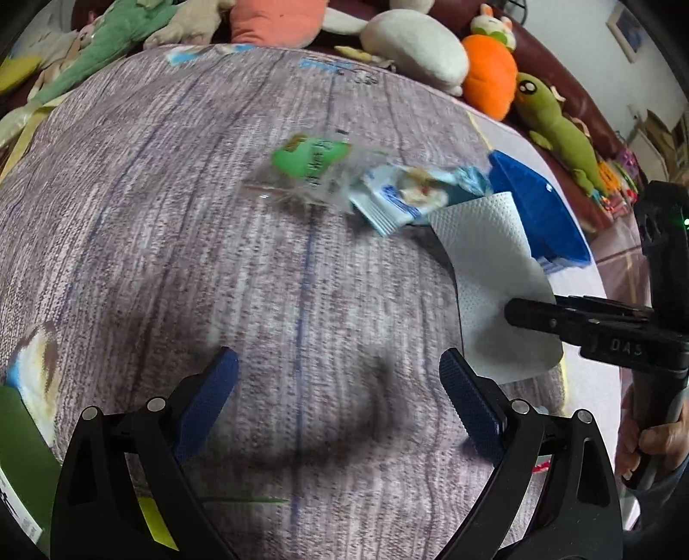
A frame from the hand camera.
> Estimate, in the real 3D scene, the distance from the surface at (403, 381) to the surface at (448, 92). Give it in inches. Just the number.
27.4
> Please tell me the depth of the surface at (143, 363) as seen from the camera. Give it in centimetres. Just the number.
10.6
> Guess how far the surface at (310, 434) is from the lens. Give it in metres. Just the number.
0.108
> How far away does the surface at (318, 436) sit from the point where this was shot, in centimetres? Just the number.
10.8
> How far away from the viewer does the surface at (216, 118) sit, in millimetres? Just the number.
199
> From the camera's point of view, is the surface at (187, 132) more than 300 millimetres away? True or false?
False
